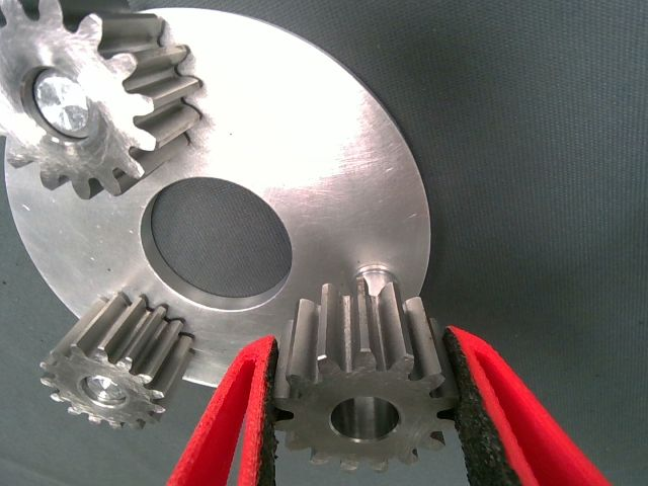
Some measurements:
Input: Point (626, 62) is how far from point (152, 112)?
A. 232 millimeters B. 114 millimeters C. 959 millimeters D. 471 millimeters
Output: B
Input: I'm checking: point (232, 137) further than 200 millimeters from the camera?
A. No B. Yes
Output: A
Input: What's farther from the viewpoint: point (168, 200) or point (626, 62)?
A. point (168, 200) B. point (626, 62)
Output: A
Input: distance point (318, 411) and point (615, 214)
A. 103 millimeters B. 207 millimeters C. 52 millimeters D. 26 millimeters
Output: A
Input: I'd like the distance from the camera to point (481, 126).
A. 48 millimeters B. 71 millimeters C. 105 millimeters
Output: C
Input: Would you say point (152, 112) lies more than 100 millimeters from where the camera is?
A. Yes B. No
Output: B
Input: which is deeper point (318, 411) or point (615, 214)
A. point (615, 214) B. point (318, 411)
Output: A
